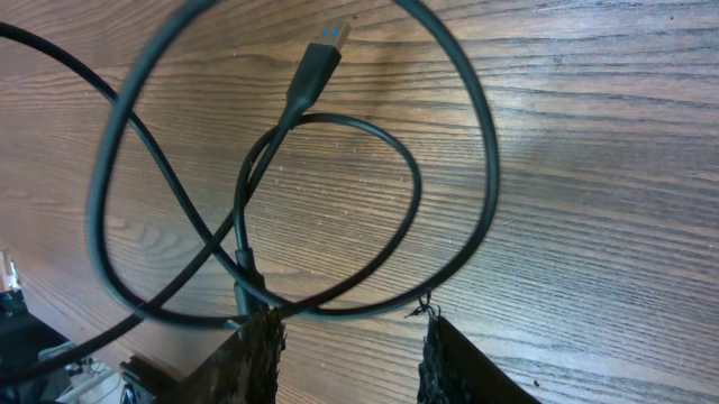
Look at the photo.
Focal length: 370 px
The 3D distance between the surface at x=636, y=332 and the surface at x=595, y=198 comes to 7 cm.
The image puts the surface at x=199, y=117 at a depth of 30 cm.
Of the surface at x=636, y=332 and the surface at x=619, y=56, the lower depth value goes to the surface at x=619, y=56.
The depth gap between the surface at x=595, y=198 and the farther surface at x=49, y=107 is 27 cm.
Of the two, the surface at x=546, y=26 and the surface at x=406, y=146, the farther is the surface at x=406, y=146.
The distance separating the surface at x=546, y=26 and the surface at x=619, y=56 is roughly 3 cm.
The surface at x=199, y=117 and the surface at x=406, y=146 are 18 cm apart.
